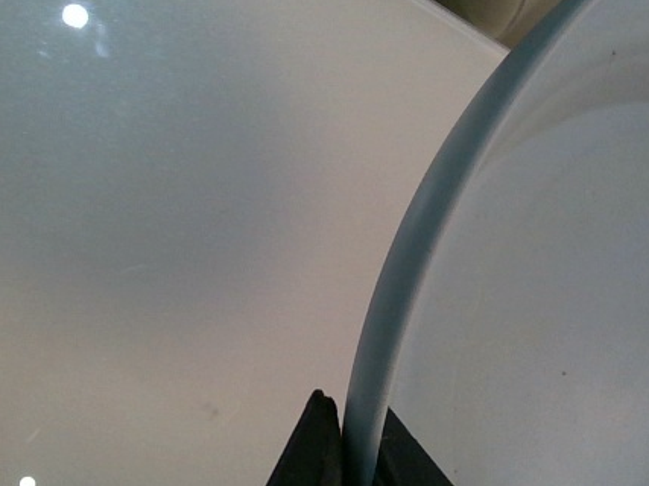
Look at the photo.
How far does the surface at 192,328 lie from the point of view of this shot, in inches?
Around 14 inches.
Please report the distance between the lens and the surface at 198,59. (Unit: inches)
Around 15 inches.
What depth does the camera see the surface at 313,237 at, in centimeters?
Around 40 centimeters.
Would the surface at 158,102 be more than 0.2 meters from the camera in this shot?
Yes.
